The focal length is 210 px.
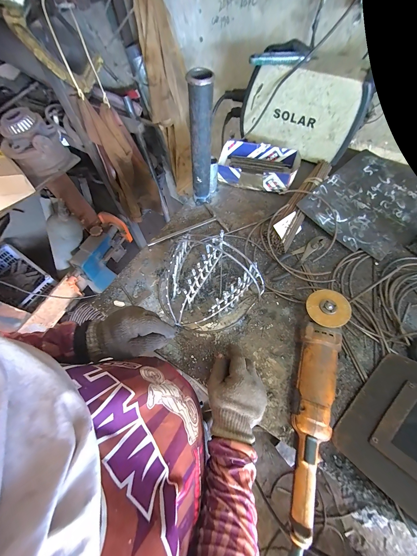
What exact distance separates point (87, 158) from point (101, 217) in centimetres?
33.7

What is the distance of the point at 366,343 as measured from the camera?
0.455m

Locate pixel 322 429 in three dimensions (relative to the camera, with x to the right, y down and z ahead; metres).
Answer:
(0.180, 0.239, 0.333)

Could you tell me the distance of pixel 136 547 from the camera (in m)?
0.151

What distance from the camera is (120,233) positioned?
1.259m

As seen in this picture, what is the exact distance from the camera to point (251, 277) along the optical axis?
452mm

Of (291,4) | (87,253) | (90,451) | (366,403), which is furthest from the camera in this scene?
(87,253)

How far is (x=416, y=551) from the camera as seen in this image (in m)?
0.884

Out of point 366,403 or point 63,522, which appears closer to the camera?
point 63,522

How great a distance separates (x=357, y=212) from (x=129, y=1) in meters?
0.952

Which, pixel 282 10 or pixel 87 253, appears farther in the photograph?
pixel 87 253

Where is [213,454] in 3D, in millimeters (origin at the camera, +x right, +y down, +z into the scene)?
(8, 274, 329)

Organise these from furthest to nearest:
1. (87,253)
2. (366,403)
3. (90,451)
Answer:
(87,253) → (366,403) → (90,451)

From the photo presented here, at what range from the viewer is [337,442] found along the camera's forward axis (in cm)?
37.0

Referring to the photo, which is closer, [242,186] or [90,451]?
[90,451]

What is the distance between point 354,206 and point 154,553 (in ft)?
2.477

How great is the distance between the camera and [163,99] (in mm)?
800

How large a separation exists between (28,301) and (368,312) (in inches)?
60.89

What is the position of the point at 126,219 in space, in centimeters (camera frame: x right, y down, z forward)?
(-48.8, -34.8, 125.2)

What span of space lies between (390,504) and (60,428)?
47.6 cm

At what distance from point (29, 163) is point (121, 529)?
1183 mm

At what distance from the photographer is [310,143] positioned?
658mm

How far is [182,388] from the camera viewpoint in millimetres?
349
